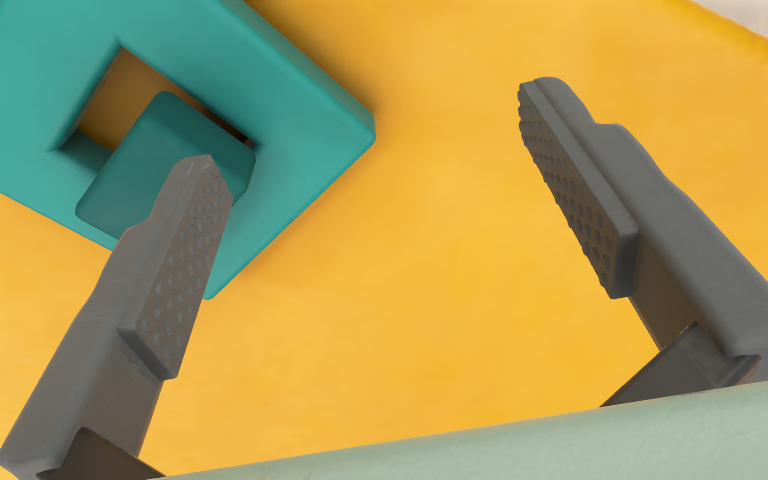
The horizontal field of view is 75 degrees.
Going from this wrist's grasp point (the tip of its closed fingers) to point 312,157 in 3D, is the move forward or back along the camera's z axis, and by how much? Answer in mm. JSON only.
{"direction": "forward", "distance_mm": 59}

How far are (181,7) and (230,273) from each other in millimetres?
114

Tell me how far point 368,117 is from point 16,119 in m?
0.125

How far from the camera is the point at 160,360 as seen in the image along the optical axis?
0.091 meters

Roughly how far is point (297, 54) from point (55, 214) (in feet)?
0.391

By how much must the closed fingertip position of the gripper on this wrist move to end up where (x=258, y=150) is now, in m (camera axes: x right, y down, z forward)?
(-0.043, -0.009, 0.056)

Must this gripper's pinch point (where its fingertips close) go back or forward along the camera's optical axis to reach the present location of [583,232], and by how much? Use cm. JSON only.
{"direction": "back", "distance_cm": 4.0}

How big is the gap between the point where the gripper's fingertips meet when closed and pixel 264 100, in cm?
6.2

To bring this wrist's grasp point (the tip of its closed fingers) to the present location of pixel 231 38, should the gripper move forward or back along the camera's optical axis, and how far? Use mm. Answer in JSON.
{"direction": "forward", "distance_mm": 29}

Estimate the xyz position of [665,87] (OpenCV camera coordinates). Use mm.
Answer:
(115, -62, 203)

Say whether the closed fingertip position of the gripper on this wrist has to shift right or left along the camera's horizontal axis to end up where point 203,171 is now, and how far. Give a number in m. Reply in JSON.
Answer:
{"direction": "left", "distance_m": 0.041}

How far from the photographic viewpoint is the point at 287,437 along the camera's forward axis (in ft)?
1.180

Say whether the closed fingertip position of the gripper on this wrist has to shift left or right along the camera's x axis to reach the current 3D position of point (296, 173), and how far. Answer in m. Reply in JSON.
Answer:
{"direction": "left", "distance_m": 0.030}

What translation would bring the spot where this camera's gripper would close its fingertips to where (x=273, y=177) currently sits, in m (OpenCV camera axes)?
(-0.039, 0.001, 0.063)

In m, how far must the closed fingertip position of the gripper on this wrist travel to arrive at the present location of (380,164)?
0.088

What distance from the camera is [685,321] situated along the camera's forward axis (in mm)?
68

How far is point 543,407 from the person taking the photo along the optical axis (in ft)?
1.148

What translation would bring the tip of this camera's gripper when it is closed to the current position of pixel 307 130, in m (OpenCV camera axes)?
(-0.024, -0.015, 0.051)

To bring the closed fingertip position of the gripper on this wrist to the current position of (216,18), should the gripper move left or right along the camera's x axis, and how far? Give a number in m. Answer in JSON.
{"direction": "left", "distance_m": 0.049}

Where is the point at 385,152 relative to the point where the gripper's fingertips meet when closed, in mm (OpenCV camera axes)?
(5, -13, 83)
